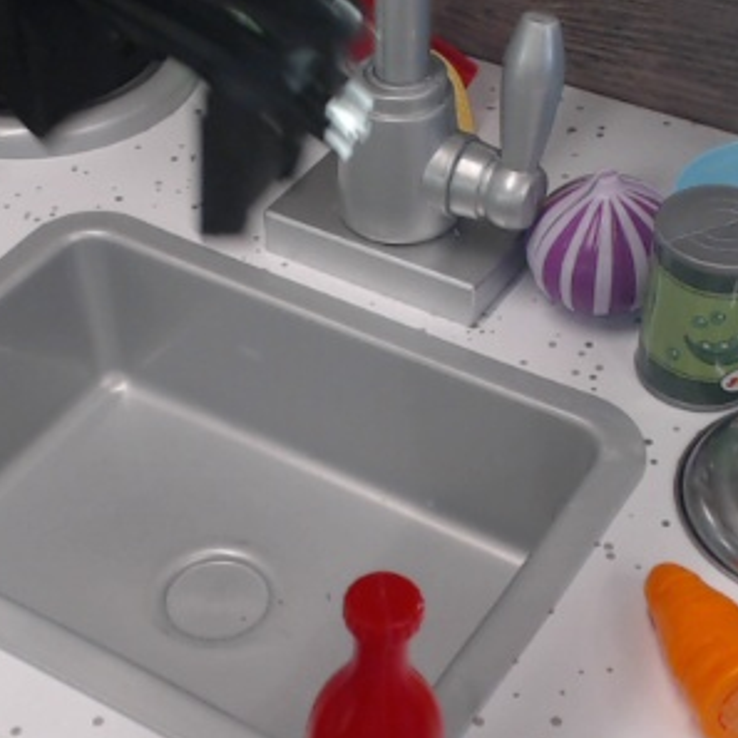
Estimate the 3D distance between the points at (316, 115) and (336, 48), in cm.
2.0
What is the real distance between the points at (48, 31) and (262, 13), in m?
0.07
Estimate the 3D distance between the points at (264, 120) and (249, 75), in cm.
0.9
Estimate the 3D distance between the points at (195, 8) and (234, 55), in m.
0.01
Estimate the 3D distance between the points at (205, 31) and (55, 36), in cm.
4.7
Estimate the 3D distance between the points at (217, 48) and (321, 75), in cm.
2.5
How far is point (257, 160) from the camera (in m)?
0.30
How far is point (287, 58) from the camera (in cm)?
29.3
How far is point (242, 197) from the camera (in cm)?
31.6
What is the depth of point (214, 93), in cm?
29.5
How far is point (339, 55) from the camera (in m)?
0.28
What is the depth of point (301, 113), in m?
0.30
